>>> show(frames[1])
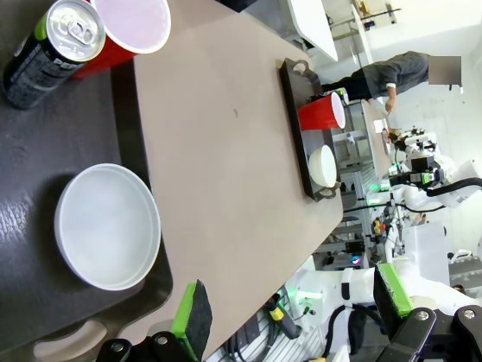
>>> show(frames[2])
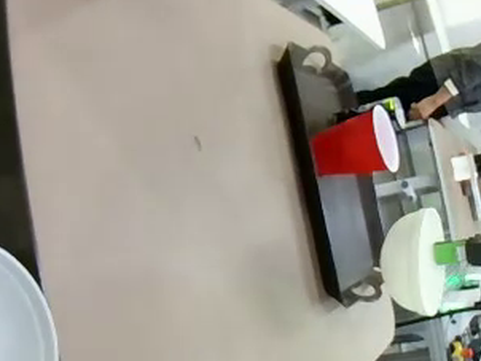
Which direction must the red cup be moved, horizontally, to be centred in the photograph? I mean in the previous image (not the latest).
left

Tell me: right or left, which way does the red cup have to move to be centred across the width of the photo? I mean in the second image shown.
left

